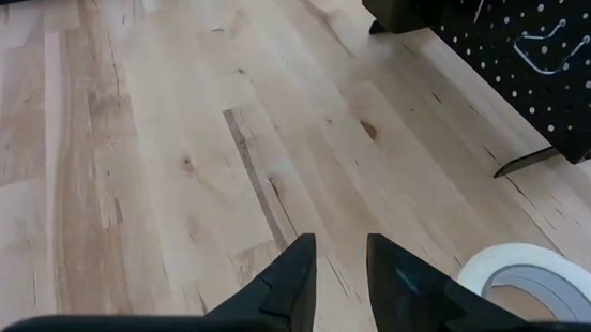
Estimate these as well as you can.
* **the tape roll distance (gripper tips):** 0.203 m.
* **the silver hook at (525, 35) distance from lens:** 0.320 m.
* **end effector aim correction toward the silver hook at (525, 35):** Right: 0.192 m; up: 0.075 m.
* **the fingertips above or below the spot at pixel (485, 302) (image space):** Above.
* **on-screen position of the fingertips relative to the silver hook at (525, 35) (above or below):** Below.
